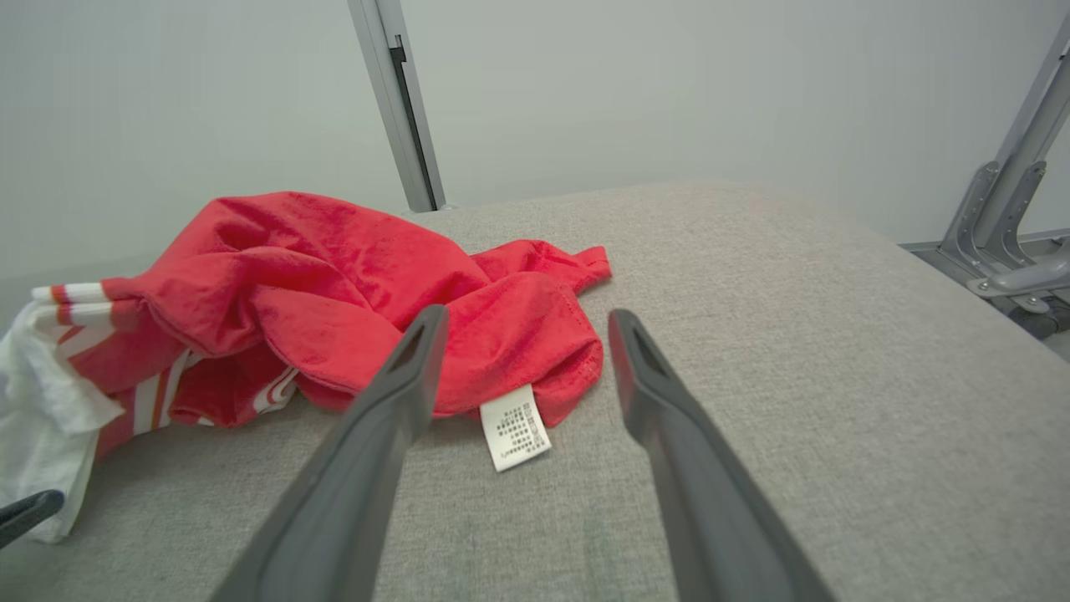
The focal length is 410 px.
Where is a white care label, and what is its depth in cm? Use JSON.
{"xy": [514, 429], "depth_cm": 17.6}
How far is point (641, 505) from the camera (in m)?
0.157
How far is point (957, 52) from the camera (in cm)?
57.1
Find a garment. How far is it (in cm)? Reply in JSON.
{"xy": [269, 310], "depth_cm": 16.6}
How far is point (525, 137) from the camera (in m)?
0.645
